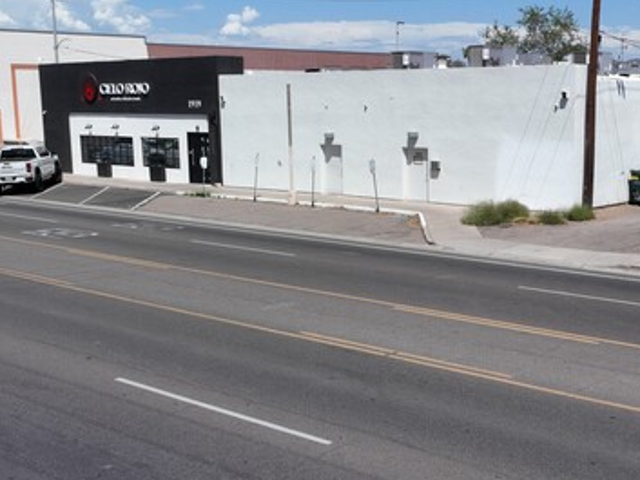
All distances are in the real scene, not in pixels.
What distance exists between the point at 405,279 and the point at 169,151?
1108 inches

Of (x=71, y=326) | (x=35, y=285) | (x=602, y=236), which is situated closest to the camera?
(x=71, y=326)

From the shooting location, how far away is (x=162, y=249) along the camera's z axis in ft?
82.3

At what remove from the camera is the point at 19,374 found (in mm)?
12423

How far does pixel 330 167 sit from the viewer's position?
3817 cm

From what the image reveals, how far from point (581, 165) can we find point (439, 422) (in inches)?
893

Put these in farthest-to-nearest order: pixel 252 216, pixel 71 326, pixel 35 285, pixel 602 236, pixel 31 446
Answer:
pixel 252 216 → pixel 602 236 → pixel 35 285 → pixel 71 326 → pixel 31 446

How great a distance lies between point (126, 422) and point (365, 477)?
3140 millimetres

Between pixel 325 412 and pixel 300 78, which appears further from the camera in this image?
pixel 300 78

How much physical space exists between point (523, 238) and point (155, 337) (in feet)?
48.6

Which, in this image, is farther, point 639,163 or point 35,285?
point 639,163

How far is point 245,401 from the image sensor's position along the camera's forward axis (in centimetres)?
1072

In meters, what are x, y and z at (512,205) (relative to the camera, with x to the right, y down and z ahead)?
(6.41, -1.16, 29.83)

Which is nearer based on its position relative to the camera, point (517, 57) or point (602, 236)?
point (602, 236)

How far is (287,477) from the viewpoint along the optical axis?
838cm

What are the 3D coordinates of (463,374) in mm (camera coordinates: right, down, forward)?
(1851, 1736, 11575)

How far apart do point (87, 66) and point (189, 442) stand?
139 feet

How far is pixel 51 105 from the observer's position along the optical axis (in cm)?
5236

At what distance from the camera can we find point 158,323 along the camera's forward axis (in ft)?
50.2

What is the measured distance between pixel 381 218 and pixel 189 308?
15.7 meters

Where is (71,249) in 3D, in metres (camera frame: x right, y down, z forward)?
(-6.41, 0.26, 25.01)

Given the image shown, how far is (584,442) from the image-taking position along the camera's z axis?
29.0 feet

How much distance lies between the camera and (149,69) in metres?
45.4
